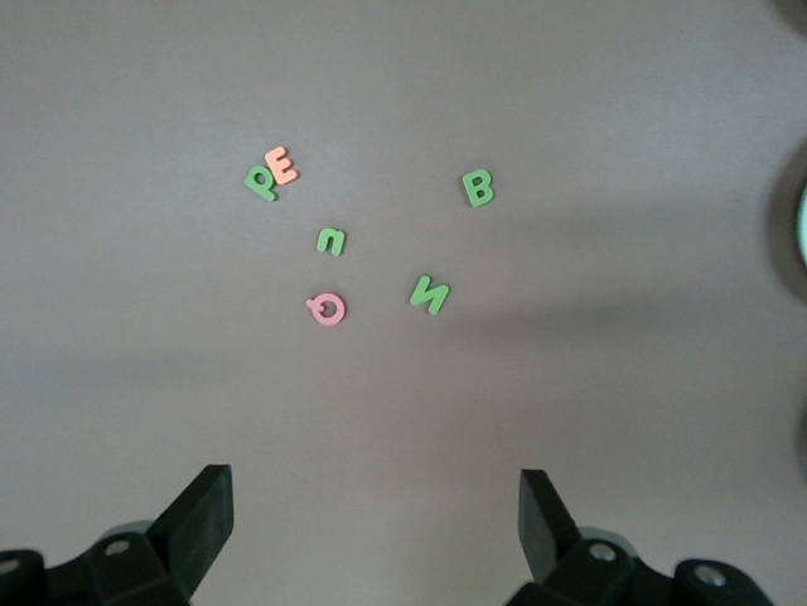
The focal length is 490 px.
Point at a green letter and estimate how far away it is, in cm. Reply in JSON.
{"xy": [424, 293], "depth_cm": 48.3}
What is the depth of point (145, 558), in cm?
10.3
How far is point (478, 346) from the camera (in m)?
0.498
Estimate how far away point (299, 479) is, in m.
0.540
